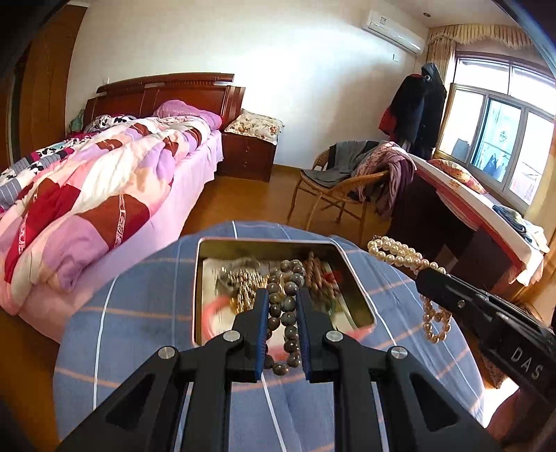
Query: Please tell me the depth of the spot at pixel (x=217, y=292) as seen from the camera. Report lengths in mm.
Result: 250
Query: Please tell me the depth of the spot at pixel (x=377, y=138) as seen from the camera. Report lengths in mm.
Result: 2276
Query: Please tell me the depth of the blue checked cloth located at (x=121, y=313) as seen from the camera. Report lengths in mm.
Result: 189
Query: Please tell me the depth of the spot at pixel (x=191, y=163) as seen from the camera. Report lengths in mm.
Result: 1086
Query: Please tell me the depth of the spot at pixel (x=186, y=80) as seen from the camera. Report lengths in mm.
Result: 1587
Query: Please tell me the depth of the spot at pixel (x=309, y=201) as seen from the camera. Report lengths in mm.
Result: 1869
